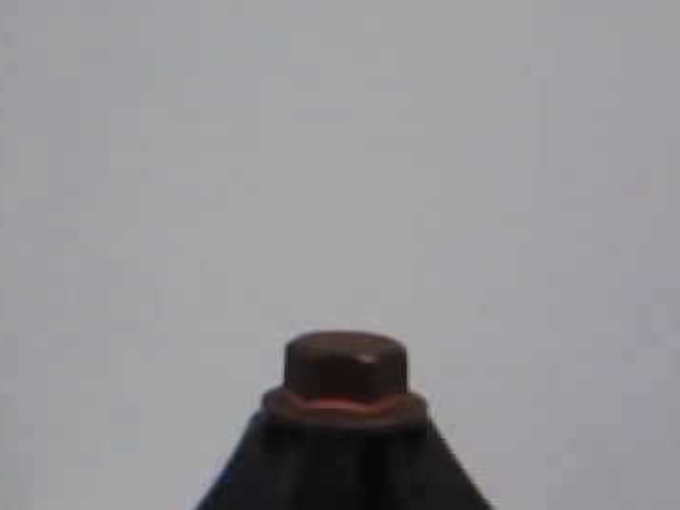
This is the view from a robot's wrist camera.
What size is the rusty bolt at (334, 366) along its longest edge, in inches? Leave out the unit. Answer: 0.6
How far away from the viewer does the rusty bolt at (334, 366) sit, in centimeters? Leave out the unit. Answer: 10.8
